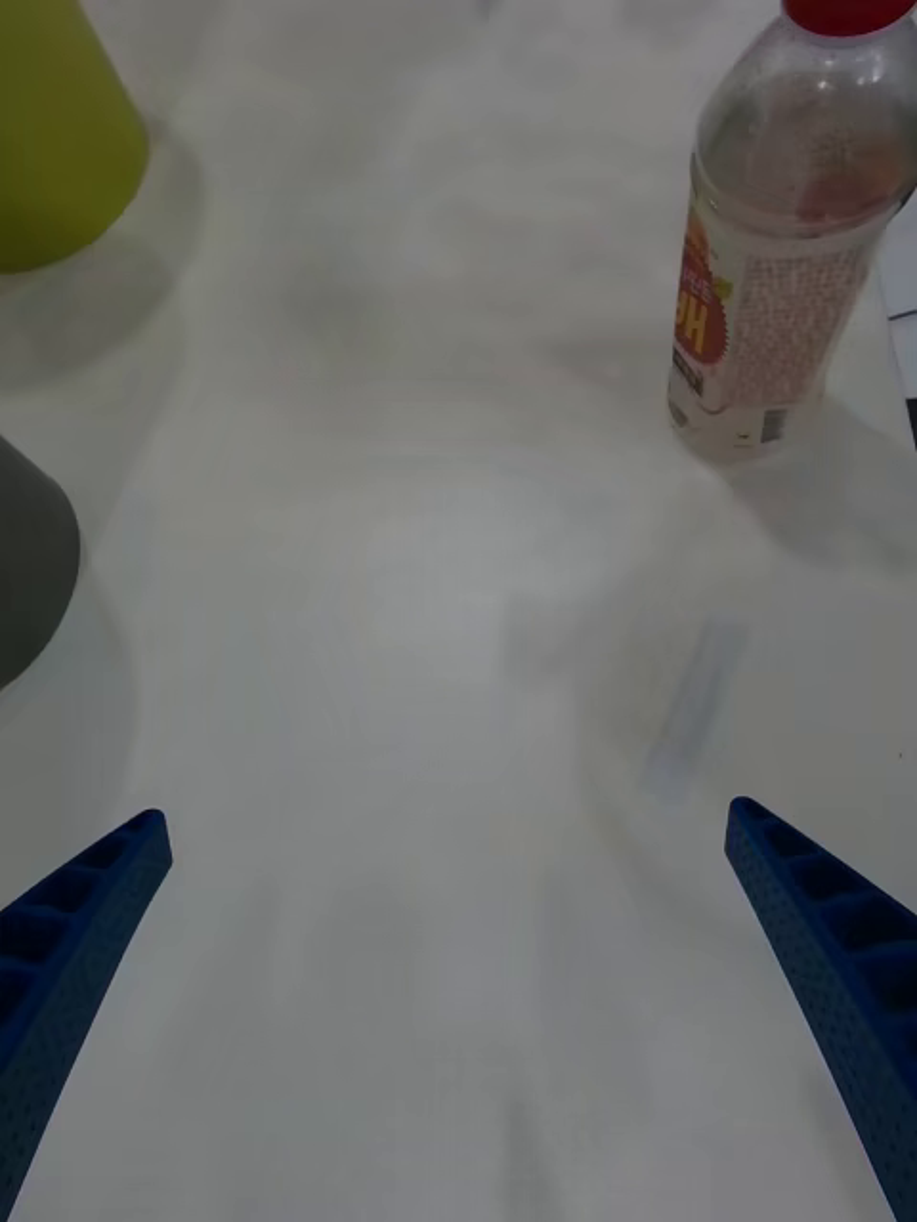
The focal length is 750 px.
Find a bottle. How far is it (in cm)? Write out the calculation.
Position in the image: (776, 247)
Endpoints: (686, 218), (882, 237)
Apparent size = √((882 − 686)² + (237 − 218)²) = 197 px
Real size ≈ 6.0 cm
Depth = focal length × real size ÷ apparent size = 750 × 6.0 ÷ 197 = 22.8 cm
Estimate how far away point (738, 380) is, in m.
0.29
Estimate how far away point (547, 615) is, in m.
0.35
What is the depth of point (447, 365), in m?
0.40
